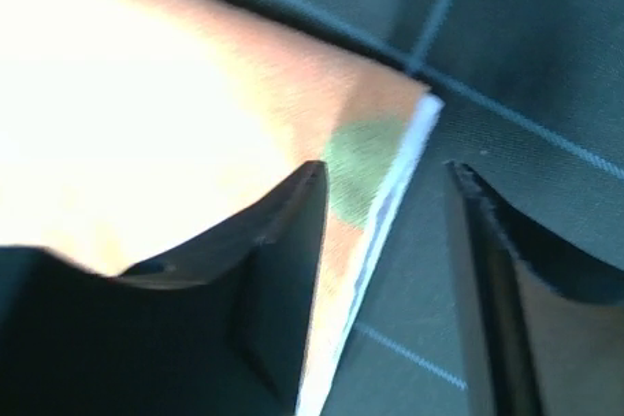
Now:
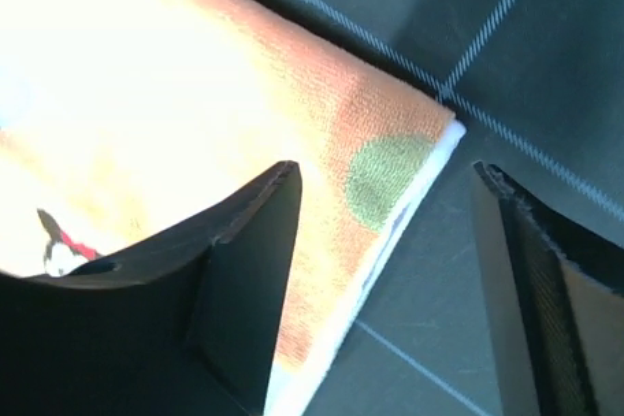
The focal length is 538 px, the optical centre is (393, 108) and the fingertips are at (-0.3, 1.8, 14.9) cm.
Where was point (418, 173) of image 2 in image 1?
[395, 157]
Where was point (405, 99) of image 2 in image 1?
[370, 77]
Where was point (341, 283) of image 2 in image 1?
[332, 286]
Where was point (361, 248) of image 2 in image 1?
[347, 247]
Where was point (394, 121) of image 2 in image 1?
[361, 102]
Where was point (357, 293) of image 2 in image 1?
[351, 295]
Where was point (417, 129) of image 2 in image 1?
[388, 109]
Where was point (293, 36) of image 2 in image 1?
[240, 22]
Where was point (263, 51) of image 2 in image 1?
[210, 43]
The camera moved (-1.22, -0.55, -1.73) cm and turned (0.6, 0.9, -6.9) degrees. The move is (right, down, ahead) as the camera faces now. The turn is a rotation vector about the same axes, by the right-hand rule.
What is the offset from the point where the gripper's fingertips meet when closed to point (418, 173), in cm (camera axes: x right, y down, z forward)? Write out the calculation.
Same point in image 1: (395, 157)
Lens distortion: small
Without the rotation = (395, 157) rotated by (-0.6, -0.9, 6.9) degrees = (380, 162)
Parallax in x = 380 - 418 = -38 px
Pixels from centre = 380 - 393 = -13 px
Depth = (focal length · move right - pixels from centre · move ahead) / parallax = (538 · (-1.22) - (-13) · (-1.73)) / (-38) = (-656.36 - 22.49) / (-38) = -678.85 / (-38) = 17.9 cm
Right of the camera = (x - centre x) · depth / focal length = (418 - 393) · 17.9 / 538 = 0.8 cm
Down from the camera = (y - centre y) · depth / focal length = (173 - 108) · 17.9 / 538 = 2.2 cm
Offset = (right, down, depth) - fingertips = (0.8, 2.2, 17.9) - (-0.3, 1.8, 14.9) = (1.1, 0.4, 3.0) cm
Between the fingers? no
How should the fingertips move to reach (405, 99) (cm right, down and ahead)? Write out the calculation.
Same point in image 1: (370, 77)
Lens distortion: small
Without the rotation = (370, 77) rotated by (-0.6, -0.9, 6.9) degrees = (365, 80)
Parallax in x = 365 - 405 = -40 px
Pixels from centre = 365 - 393 = -28 px
Depth = (focal length · move right - pixels from centre · move ahead) / parallax = (538 · (-1.22) - (-28) · (-1.73)) / (-40) = (-656.36 - 48.44) / (-40) = -704.8 / (-40) = 17.6 cm
Right of the camera = (x - centre x) · depth / focal length = (405 - 393) · 17.6 / 538 = 0.4 cm
Down from the camera = (y - centre y) · depth / focal length = (99 - 108) · 17.6 / 538 = -0.3 cm
Offset = (right, down, depth) - fingertips = (0.4, -0.3, 17.6) - (-0.3, 1.8, 14.9) = (0.7, -2.1, 2.7) cm
Between the fingers? no
